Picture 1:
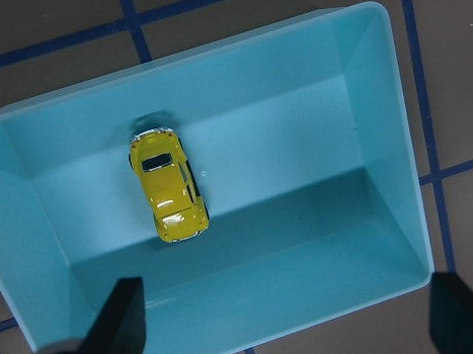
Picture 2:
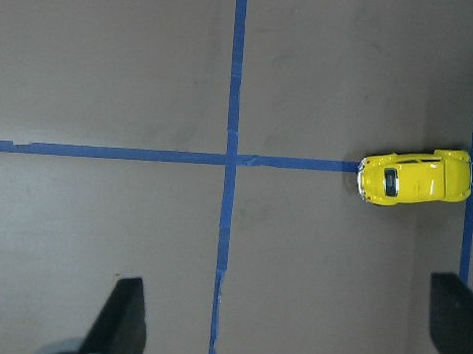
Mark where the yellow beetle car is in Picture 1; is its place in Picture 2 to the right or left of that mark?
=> right
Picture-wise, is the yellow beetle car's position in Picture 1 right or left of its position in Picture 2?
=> left
